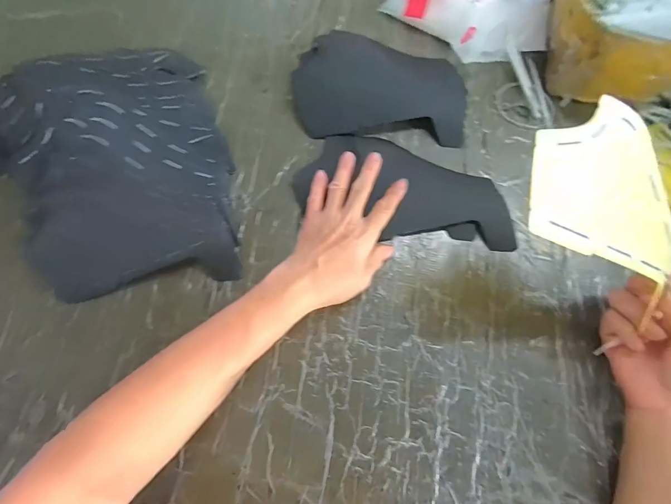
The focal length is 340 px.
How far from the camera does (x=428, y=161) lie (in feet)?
1.284

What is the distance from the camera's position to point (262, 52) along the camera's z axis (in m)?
0.432

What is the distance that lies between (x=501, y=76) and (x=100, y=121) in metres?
0.451

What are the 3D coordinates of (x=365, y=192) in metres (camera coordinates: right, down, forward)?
(0.030, -0.059, 0.337)

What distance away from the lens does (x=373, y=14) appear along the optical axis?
438mm

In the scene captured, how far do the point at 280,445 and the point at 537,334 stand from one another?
263mm

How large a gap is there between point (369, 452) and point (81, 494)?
0.694 feet

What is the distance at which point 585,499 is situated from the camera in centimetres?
28.6

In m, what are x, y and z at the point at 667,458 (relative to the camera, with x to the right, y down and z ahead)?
(0.255, 0.158, 0.262)

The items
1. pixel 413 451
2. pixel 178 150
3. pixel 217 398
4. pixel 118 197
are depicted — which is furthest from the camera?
pixel 178 150

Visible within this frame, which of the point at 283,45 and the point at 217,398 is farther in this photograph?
the point at 283,45

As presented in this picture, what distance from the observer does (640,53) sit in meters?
0.322

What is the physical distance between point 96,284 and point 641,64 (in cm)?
58.1

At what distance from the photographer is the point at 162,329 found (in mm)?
341

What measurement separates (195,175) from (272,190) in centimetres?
8.2

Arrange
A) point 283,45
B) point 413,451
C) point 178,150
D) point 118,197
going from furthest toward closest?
point 283,45, point 178,150, point 118,197, point 413,451

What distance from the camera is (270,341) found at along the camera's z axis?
29.0 cm

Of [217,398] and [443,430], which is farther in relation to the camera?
[443,430]

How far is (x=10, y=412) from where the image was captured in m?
0.316

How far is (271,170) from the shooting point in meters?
0.388

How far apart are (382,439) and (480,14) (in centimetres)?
46.8

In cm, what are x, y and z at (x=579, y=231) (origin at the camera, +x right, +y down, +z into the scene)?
(16.0, -1.4, 22.3)
